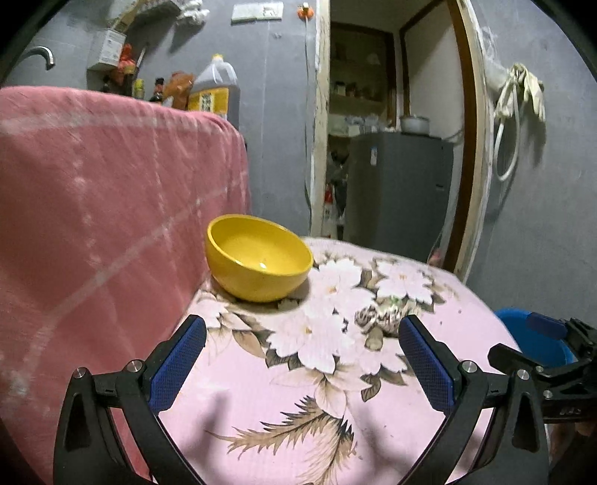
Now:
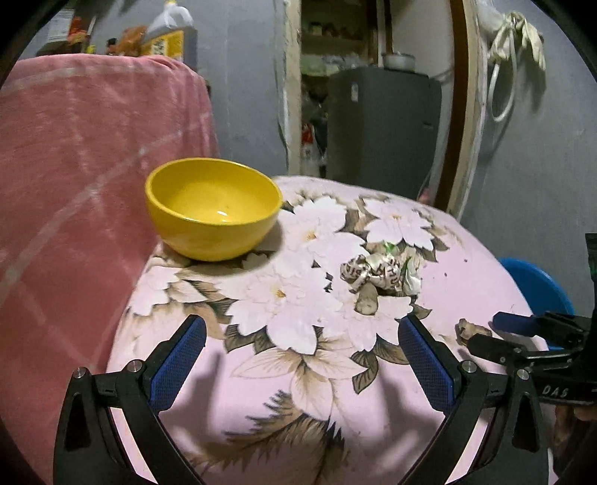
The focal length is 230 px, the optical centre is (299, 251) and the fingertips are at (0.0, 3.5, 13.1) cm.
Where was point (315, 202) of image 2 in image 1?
[337, 262]
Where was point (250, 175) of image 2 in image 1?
[288, 236]
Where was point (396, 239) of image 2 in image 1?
[401, 294]
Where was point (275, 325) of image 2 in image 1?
[304, 352]
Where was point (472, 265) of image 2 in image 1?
[466, 315]
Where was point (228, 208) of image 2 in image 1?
[267, 262]
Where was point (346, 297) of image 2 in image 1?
[358, 336]
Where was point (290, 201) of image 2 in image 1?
[316, 260]
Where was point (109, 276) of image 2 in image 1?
[167, 299]
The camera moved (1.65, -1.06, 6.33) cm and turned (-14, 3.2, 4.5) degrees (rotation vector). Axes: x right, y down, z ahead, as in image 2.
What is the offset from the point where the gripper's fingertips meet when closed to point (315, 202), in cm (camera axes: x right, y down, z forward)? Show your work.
Same point in image 1: (337, 262)
Lens distortion: small
Corrected for the turn = (337, 262) rotated by (14, -3.2, -4.5) degrees = (323, 203)
Parallax in x = 323 - 315 = 8 px, too small to triangulate
Depth: about 29.9 cm
Right of the camera: about 2.2 cm
Down from the camera: about -6.5 cm
Offset = (right, down, depth) - fingertips = (2.2, -6.5, 29.9) - (0.0, 3.5, 13.1) = (2.2, -10.0, 16.8) cm
Would closing now pinch that exact spot? no
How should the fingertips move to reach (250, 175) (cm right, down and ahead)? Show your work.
Same point in image 1: (288, 236)
Lens distortion: too large to triangulate
Depth: about 26.2 cm
Right of the camera: about -5.9 cm
Down from the camera: about -9.2 cm
Offset = (right, down, depth) - fingertips = (-5.9, -9.2, 26.2) - (0.0, 3.5, 13.1) = (-5.9, -12.7, 13.1) cm
Would closing now pinch that exact spot? no
